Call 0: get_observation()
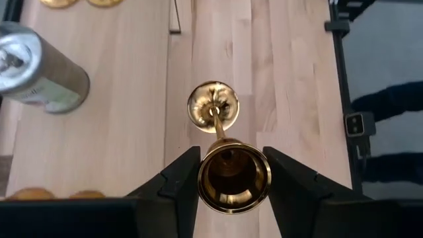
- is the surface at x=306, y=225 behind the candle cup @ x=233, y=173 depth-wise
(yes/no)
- no
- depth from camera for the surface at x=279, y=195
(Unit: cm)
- approx. 8.2 centimetres
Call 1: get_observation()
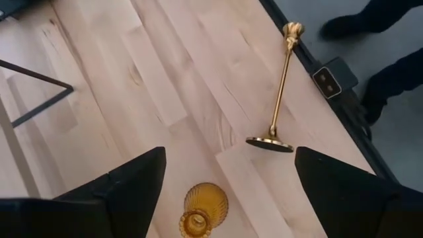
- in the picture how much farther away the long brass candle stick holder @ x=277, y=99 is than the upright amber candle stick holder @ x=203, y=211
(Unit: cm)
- approx. 8.2 centimetres
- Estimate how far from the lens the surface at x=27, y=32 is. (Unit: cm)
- approx. 41.2 centimetres
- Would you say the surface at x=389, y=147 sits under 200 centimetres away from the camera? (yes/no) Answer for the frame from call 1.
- yes
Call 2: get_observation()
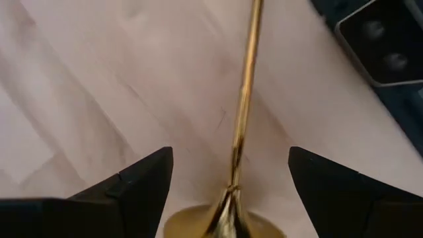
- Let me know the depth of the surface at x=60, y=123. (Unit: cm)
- approx. 15.5 centimetres
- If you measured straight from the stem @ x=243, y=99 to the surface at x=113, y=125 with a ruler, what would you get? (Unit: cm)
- approx. 9.3 centimetres
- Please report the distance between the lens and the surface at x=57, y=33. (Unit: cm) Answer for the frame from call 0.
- approx. 31.9 centimetres
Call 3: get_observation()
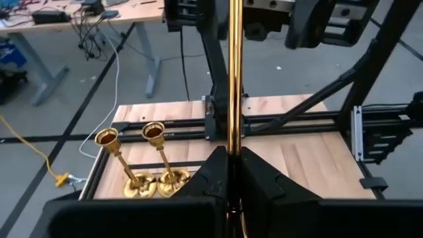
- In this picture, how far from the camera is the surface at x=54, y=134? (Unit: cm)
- approx. 196.1 centimetres
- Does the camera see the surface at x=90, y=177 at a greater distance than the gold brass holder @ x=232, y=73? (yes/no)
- yes
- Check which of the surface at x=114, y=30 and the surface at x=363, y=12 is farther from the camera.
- the surface at x=114, y=30
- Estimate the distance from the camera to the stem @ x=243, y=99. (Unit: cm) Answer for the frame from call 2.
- approx. 14.0 centimetres
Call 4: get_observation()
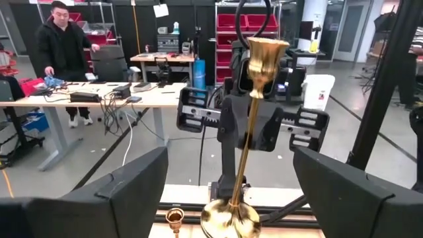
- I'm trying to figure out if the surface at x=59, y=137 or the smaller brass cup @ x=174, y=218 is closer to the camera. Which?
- the smaller brass cup @ x=174, y=218
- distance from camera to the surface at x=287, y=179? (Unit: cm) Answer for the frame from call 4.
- approx. 228.4 centimetres
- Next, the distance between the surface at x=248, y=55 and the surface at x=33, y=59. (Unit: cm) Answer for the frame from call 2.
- approx. 15.3 centimetres
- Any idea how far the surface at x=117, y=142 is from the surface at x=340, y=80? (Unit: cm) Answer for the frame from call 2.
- approx. 15.5 centimetres
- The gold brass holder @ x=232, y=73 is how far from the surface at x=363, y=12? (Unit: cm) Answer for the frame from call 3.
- approx. 16.6 centimetres
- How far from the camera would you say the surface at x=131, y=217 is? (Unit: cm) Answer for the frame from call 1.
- approx. 7.2 centimetres
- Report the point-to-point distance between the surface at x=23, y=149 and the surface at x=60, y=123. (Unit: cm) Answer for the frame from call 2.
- approx. 3.8 centimetres
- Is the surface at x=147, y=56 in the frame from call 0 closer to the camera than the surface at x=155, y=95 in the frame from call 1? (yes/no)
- yes
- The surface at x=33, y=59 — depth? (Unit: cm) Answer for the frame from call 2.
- approx. 15.3 centimetres
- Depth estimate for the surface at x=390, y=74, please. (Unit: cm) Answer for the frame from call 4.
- approx. 46.6 centimetres
